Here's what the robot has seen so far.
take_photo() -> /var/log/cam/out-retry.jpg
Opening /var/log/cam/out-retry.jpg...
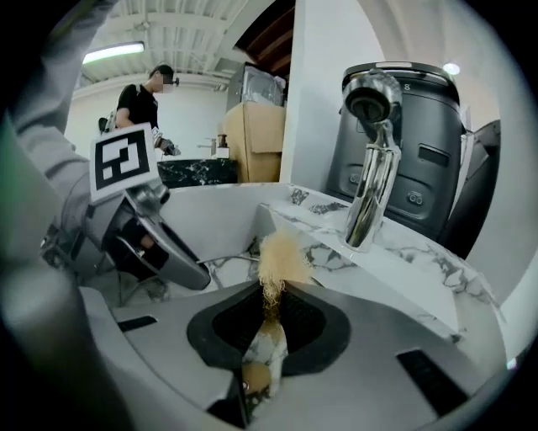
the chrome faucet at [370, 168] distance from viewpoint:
126 millimetres
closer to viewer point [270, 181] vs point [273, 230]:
point [273, 230]
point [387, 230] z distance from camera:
153 millimetres
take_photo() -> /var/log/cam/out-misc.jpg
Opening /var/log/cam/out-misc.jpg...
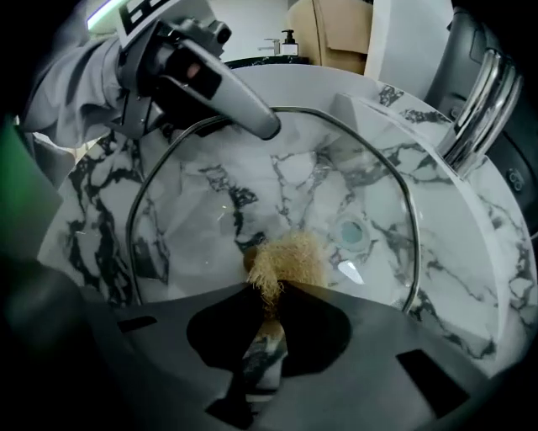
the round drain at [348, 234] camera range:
168 millimetres
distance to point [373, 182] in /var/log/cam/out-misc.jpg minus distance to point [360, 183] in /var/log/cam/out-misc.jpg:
-30 millimetres
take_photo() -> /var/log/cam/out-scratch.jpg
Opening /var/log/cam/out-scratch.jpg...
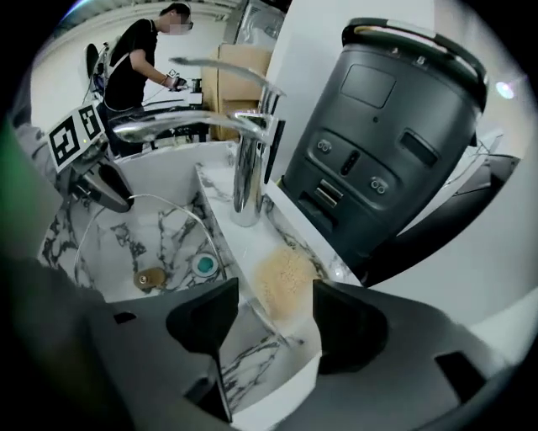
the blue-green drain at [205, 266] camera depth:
254 millimetres
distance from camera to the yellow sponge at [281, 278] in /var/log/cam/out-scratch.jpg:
159 millimetres
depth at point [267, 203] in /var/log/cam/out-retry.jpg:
289 millimetres
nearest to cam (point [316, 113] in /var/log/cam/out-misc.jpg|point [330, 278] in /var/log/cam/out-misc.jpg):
point [316, 113] in /var/log/cam/out-misc.jpg
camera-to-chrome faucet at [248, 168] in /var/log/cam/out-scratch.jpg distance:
130 millimetres
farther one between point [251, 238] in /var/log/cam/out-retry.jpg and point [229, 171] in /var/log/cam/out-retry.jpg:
point [229, 171] in /var/log/cam/out-retry.jpg
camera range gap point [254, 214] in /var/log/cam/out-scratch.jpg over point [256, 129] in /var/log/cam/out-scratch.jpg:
91 millimetres
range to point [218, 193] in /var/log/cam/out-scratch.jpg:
228 millimetres
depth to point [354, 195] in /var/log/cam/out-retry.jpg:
468 millimetres
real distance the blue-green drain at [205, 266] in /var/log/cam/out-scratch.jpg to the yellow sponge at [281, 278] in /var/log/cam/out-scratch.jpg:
191 millimetres
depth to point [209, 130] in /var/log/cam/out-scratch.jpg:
589 millimetres
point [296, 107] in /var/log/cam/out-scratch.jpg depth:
533 millimetres
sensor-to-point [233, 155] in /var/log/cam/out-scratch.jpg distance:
267 millimetres
